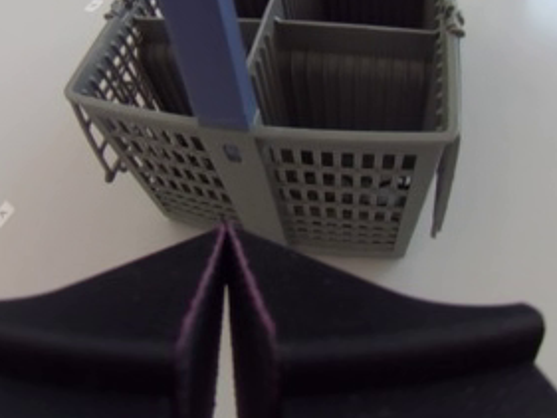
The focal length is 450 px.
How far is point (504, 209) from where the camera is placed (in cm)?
24.1

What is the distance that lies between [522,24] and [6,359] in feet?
1.24

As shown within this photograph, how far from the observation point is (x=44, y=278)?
0.26m

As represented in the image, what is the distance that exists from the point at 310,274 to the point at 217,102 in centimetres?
7.9

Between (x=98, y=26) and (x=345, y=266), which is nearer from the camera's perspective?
(x=345, y=266)

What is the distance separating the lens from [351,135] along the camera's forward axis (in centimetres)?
14.2

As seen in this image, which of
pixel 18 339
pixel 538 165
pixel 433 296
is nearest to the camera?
pixel 18 339

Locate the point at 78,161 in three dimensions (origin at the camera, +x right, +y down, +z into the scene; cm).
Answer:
(-14.2, -3.0, 29.7)

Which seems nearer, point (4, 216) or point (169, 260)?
point (169, 260)

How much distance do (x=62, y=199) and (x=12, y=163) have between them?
6.7cm

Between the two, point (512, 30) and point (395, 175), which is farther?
point (512, 30)

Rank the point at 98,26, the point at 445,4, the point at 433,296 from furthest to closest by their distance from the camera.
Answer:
the point at 98,26 > the point at 433,296 > the point at 445,4

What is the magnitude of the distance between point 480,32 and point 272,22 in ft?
0.69

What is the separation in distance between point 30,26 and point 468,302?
46.2 cm

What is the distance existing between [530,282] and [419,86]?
0.13 meters

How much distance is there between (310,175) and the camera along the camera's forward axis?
172mm

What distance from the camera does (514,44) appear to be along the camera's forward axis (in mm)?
293

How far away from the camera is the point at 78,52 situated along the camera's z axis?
1.165ft

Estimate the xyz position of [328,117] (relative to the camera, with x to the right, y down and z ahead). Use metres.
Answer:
(0.024, -0.043, 0.209)

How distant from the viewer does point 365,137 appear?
0.14 metres

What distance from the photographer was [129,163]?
203 millimetres

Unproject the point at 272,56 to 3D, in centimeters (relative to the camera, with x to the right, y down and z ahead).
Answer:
(-0.2, -6.4, 18.1)

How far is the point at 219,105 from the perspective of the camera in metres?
0.14
